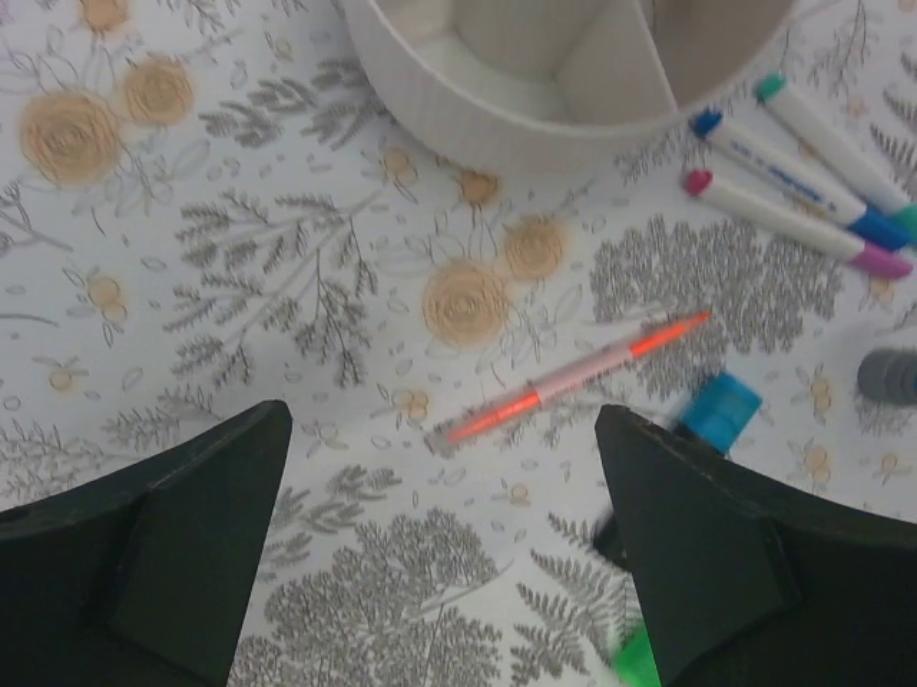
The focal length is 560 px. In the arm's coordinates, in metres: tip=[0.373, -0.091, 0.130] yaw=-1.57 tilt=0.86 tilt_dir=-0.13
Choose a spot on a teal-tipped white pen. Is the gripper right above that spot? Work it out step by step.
Teal-tipped white pen: pixel (781, 96)
Going straight down, the gripper lands at: (411, 381)
Gap right in the image ≈ 0.177 m
Gap up in the image ≈ 0.136 m
Image right, in the arm's axes = (cos(yaw), sin(yaw)) = (cos(-1.57), sin(-1.57)) = (0.001, -1.000)
Image up, in the arm's axes = (-sin(yaw), cos(yaw)) = (1.000, 0.001)
Move = gap right * image right + gap up * image up = 0.177 * (0.001, -1.000) + 0.136 * (1.000, 0.001) = (0.136, -0.177) m
New position = tip + move = (0.373, -0.091) + (0.136, -0.177) = (0.509, -0.268) m
Distance to move = sqrt(0.136^2 + (-0.177)^2) = 0.223 m
Lined up (within 0.02 m)? 0.223 >= 0.02, so no
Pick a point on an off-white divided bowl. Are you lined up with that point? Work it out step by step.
Off-white divided bowl: pixel (536, 86)
Going straight down, the gripper lands at: (411, 381)
Gap right in the image ≈ 0.055 m
Gap up in the image ≈ 0.132 m
Image right, in the arm's axes = (cos(yaw), sin(yaw)) = (cos(-1.57), sin(-1.57)) = (0.001, -1.000)
Image up, in the arm's axes = (-sin(yaw), cos(yaw)) = (1.000, 0.001)
Move = gap right * image right + gap up * image up = 0.055 * (0.001, -1.000) + 0.132 * (1.000, 0.001) = (0.132, -0.055) m
New position = tip + move = (0.373, -0.091) + (0.132, -0.055) = (0.505, -0.146) m
Distance to move = sqrt(0.132^2 + (-0.055)^2) = 0.143 m
Lined up (within 0.02 m)? 0.143 >= 0.02, so no
